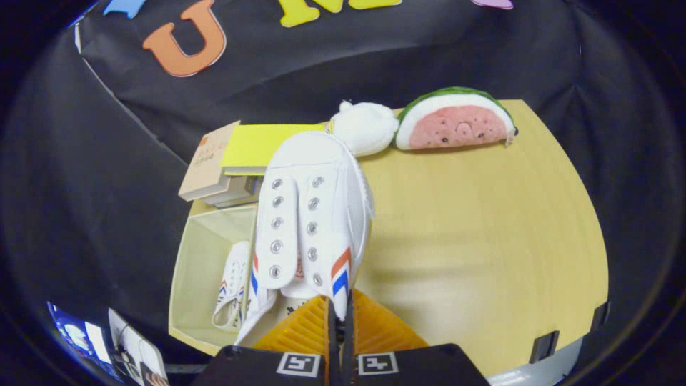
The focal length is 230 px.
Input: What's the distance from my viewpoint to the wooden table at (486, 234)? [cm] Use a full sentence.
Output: From the viewpoint of this photo, the wooden table at (486, 234) is 36.7 cm away.
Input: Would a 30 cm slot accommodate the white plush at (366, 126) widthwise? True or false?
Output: True
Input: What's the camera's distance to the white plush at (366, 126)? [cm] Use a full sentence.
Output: Measured from the camera, the white plush at (366, 126) is 48.4 cm away.
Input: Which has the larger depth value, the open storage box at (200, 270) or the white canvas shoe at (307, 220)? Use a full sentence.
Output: Of the open storage box at (200, 270) and the white canvas shoe at (307, 220), the one with the larger depth is the open storage box.
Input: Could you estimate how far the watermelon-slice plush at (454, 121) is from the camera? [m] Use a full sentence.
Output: The camera is separated from the watermelon-slice plush at (454, 121) by 0.417 m.
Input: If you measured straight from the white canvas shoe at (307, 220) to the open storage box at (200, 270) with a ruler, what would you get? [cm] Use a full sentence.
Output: A straight line from the white canvas shoe at (307, 220) to the open storage box at (200, 270) would be 40.6 cm long.
